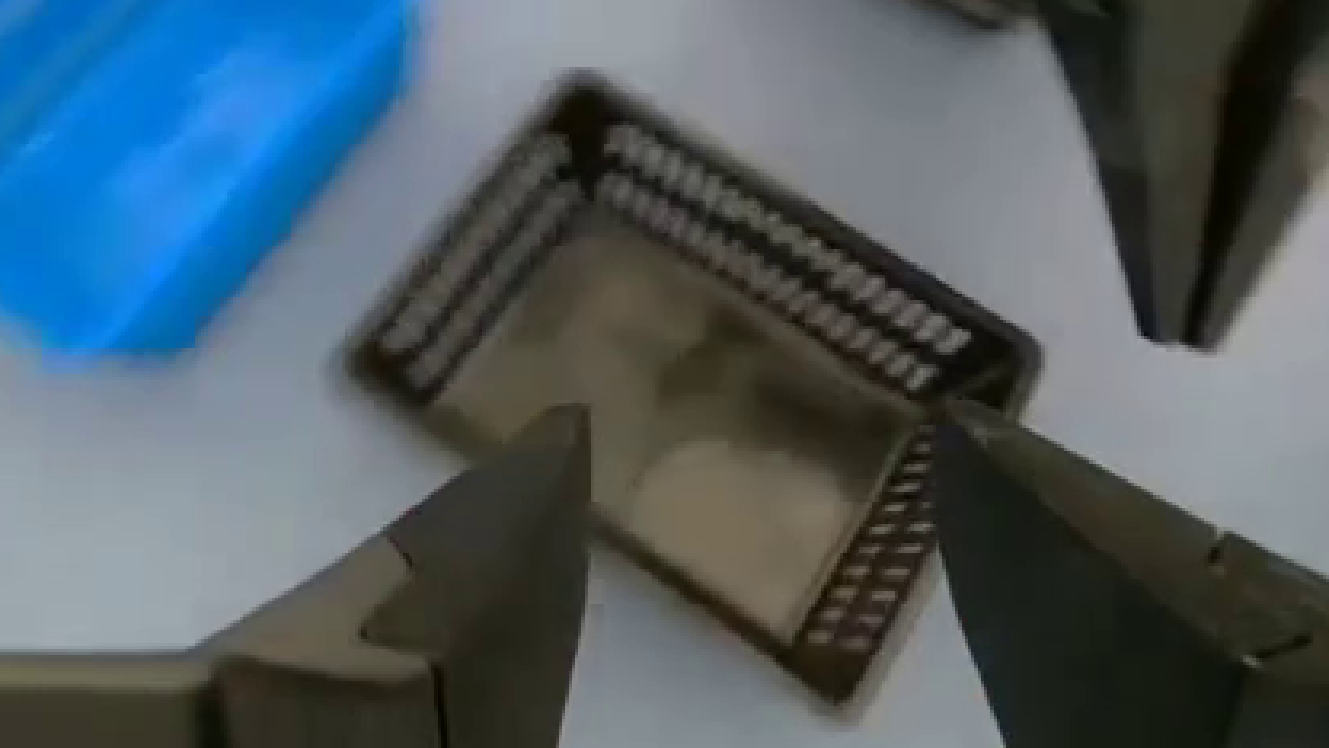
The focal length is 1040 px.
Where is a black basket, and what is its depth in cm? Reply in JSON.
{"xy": [816, 340], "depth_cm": 32.3}
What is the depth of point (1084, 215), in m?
0.352
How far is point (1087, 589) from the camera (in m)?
0.074
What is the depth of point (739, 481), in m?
0.310
